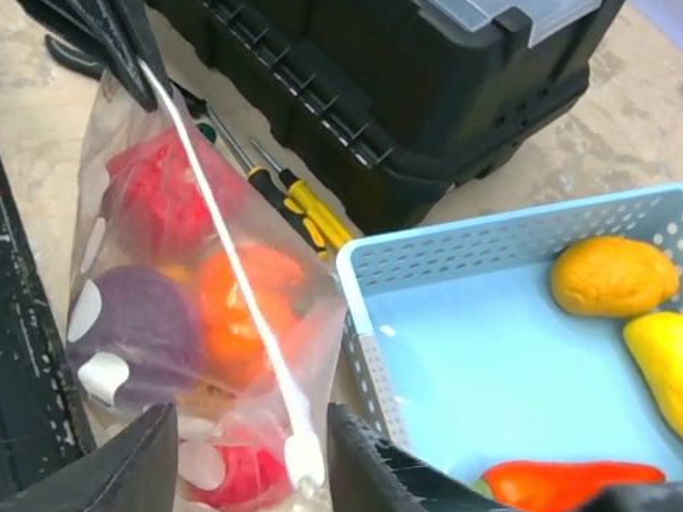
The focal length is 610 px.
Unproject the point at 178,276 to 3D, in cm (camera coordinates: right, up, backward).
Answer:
(-6.8, -0.8, -24.8)

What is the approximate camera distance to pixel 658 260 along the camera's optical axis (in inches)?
19.34

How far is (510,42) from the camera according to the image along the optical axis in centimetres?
35.7

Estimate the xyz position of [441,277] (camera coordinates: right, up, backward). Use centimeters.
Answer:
(7.7, -1.7, -49.8)

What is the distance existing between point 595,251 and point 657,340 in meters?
0.077

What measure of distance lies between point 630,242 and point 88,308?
0.406m

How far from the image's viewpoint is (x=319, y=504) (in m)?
0.406

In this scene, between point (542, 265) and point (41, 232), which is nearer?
point (41, 232)

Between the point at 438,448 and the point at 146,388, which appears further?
the point at 438,448

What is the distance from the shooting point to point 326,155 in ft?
1.621

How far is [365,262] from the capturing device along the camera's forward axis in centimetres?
43.3

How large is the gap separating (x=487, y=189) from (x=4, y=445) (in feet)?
1.453

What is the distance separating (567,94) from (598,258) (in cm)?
12.4

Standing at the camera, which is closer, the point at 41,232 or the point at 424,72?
the point at 424,72

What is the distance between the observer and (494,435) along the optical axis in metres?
0.451

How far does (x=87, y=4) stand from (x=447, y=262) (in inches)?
12.70

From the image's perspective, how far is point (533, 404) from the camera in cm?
46.9

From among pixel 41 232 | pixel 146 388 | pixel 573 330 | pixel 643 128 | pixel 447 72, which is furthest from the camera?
pixel 643 128

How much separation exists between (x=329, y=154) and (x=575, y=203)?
185 mm

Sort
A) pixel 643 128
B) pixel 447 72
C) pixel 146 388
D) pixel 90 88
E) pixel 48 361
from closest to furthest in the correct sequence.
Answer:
pixel 146 388
pixel 447 72
pixel 48 361
pixel 90 88
pixel 643 128

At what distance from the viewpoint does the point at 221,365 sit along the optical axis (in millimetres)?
233

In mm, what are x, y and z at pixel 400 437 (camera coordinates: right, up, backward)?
(33, -103, -352)

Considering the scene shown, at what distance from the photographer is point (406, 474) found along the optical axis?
3.68 inches
